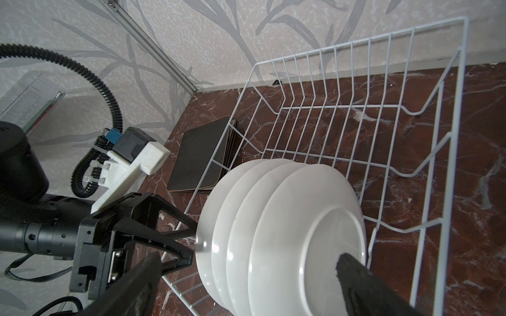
Operator: What about the top round plate at pixel (215, 200), within 300 millimeters of the jaw tips? True or false?
Robot: true
Operator: Along the gripper's forward direction, how far do the fingertips have left to the dish rack at pixel (325, 103)? A rough figure will do.
Robot: 357 millimeters in the pointing direction.
Operator: Left of the end effector or right of it, where's the dish rack at pixel (325, 103)?
Robot: My answer: right.
